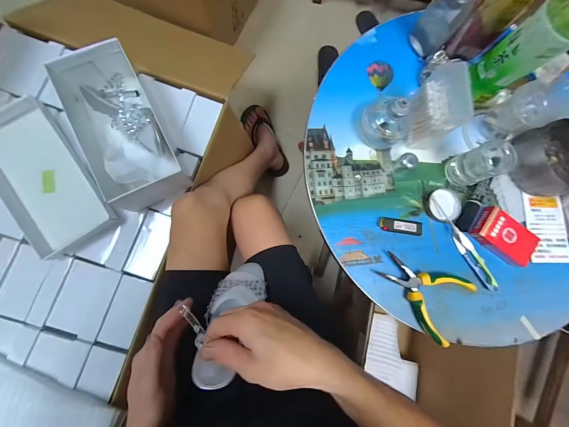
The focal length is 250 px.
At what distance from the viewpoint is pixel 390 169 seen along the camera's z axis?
1.365 ft

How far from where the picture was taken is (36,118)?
0.598 m

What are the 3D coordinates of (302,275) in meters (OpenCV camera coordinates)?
(0.041, 0.141, 0.576)

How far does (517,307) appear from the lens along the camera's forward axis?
1.315ft

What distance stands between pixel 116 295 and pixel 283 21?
114.0 centimetres

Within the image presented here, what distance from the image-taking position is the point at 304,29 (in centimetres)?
107.9

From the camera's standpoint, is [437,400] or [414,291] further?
[437,400]

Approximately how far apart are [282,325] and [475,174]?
0.382 meters

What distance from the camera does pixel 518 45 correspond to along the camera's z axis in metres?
0.336

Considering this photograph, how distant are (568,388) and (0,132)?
1.969m

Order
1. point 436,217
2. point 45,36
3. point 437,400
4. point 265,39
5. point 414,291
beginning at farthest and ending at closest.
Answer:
point 265,39 → point 437,400 → point 45,36 → point 436,217 → point 414,291

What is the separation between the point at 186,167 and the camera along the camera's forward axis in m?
0.541

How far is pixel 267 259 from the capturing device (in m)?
0.526

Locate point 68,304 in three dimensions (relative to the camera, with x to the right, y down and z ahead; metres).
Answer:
(-0.451, 0.189, 0.527)

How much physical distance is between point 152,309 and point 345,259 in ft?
1.248

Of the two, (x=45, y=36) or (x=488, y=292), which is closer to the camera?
(x=488, y=292)

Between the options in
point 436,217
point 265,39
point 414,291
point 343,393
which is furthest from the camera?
point 265,39

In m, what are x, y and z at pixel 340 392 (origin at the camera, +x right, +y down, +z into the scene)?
(0.055, 0.177, 0.250)

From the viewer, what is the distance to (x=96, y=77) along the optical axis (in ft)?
1.728

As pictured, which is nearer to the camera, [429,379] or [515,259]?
[515,259]

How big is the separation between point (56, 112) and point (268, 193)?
1.827 feet

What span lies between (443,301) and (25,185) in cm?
84.1

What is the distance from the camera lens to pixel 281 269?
1.786 ft
